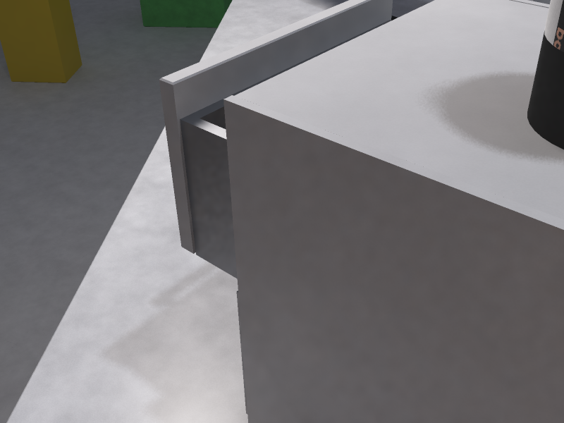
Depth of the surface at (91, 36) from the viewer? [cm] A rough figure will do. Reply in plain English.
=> Measured from the camera, the surface at (91, 36) is 361 cm away.
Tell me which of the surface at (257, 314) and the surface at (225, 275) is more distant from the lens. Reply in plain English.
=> Depth comparison of the surface at (257, 314) and the surface at (225, 275): the farther is the surface at (225, 275).
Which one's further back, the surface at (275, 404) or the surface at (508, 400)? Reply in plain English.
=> In terms of distance to the camera, between the surface at (275, 404) and the surface at (508, 400) the larger belongs to the surface at (275, 404).
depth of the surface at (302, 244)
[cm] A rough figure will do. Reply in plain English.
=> The image puts the surface at (302, 244) at a depth of 34 cm.
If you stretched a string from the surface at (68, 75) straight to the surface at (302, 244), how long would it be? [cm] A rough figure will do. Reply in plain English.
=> A string stretched from the surface at (68, 75) to the surface at (302, 244) would measure 302 cm.
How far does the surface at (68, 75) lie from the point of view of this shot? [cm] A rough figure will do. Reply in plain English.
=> The distance from the camera to the surface at (68, 75) is 312 cm.
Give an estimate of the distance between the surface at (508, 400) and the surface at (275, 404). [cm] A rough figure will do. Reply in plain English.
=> The direct distance between the surface at (508, 400) and the surface at (275, 404) works out to 18 cm.
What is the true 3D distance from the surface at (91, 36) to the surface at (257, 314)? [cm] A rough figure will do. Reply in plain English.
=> The actual distance between the surface at (91, 36) and the surface at (257, 314) is close to 351 cm.
